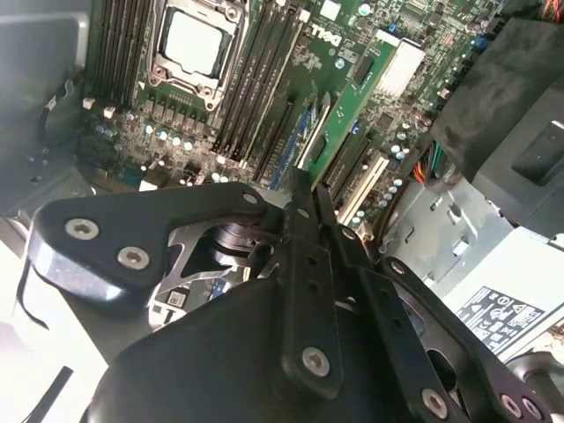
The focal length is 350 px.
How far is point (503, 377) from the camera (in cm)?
9.0
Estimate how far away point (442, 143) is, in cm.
27.1
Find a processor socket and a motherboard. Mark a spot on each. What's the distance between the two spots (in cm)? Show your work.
Processor socket: at (198, 35), depth ≈ 29.2 cm
Motherboard: at (208, 92), depth ≈ 31.8 cm
Offset in the image plane ≈ 4.0 cm
Depth offset = 31.8 - 29.2 = 2.6 cm
Distance = √(offset in the image plane² + depth offset²) = √(4.0² + 2.6²) = 4.8 cm
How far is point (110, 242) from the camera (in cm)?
7.4
